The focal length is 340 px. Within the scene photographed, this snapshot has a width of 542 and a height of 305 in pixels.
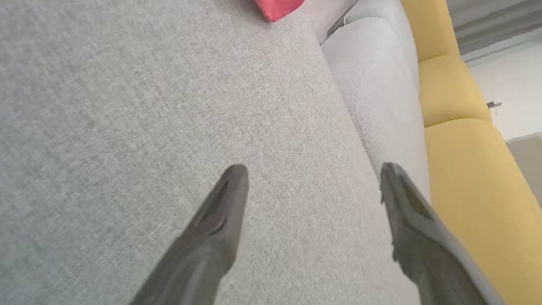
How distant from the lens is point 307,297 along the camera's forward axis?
0.218m

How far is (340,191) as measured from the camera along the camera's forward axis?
30.3cm

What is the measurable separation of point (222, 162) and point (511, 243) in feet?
3.189

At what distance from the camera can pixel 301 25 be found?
0.348 meters

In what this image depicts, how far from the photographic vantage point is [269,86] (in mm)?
243

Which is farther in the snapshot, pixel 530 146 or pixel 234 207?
pixel 530 146

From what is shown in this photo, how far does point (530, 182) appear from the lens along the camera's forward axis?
55.44 inches

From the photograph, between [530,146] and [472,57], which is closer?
[530,146]

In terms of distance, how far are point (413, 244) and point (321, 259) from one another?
177 mm

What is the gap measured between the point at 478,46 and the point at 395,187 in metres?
3.920

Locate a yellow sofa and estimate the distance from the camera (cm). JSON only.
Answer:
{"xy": [493, 195], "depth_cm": 102.1}

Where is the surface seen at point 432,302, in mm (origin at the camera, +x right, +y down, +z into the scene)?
(33, 31, 66)

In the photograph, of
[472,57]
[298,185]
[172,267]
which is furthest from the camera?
[472,57]

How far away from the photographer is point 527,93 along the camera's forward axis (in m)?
2.045

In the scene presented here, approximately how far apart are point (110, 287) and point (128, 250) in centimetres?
1.4

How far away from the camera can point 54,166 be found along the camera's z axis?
123 mm

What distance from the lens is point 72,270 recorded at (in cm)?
12.2

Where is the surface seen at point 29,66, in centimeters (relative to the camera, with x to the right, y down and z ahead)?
(-8.2, -3.0, 12.3)
